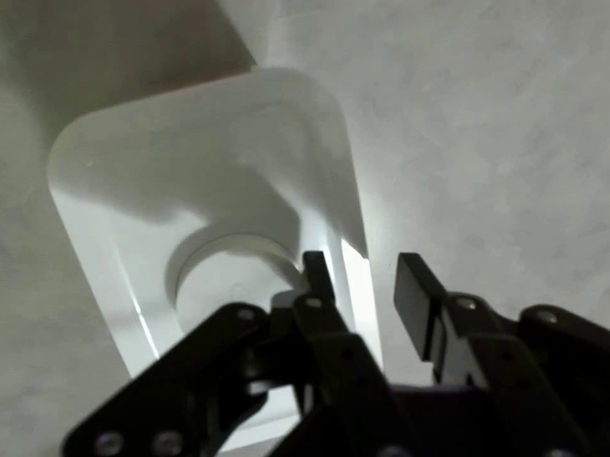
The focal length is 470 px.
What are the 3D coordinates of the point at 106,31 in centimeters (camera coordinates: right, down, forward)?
(-12.5, -12.4, 28.9)

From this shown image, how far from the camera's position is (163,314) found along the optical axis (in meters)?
0.191

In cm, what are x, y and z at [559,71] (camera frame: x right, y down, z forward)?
(18.6, -11.5, 35.2)

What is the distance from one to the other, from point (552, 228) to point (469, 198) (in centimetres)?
8.6

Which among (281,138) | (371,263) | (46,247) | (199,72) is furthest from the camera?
(371,263)

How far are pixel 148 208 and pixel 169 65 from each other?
166 millimetres

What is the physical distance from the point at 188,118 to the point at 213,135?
0.42 inches

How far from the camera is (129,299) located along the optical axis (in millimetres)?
185

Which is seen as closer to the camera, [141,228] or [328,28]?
[141,228]

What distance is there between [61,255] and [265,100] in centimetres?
24.8

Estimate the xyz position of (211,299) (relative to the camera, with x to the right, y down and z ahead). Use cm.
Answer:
(-3.7, 2.8, 18.3)

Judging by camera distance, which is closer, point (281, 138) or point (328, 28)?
point (281, 138)

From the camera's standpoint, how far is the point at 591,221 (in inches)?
16.15

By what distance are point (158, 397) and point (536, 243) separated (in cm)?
39.2

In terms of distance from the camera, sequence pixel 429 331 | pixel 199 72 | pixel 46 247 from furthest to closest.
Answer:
pixel 46 247 > pixel 199 72 > pixel 429 331

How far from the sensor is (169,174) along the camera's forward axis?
171 mm

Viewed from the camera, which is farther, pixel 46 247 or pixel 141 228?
pixel 46 247

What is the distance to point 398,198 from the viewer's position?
36.7 centimetres

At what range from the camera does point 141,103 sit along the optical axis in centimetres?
16.0

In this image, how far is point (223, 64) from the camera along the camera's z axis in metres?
0.308

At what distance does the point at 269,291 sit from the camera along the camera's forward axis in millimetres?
180

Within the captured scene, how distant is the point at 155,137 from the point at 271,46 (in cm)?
17.2

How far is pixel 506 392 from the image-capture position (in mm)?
88
